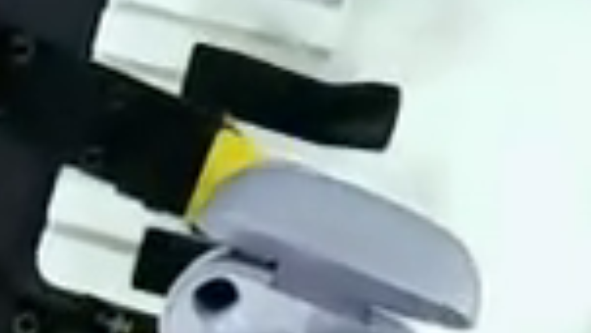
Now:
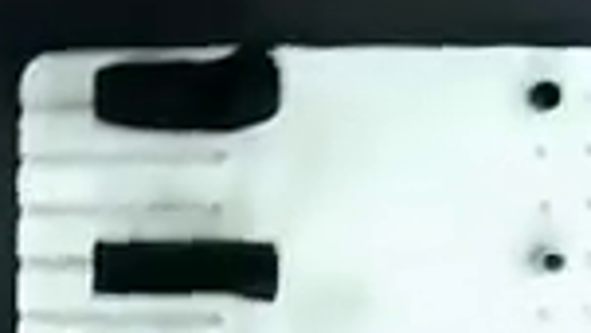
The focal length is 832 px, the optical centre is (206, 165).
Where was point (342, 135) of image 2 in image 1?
[463, 19]
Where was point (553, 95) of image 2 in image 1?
out of view
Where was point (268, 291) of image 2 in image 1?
[378, 139]
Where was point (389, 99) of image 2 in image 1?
out of view
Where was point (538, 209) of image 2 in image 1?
out of view
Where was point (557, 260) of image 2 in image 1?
out of view
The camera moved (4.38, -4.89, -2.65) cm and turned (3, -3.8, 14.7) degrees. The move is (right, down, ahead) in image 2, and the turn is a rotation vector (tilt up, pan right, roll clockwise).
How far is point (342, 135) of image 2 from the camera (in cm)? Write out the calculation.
In image 1: (463, 19)
Lens distortion: too large to triangulate
Depth ≈ 29.8 cm
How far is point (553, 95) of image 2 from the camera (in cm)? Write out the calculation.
In image 1: out of view, so can't triangulate
Depth ≈ 28.0 cm
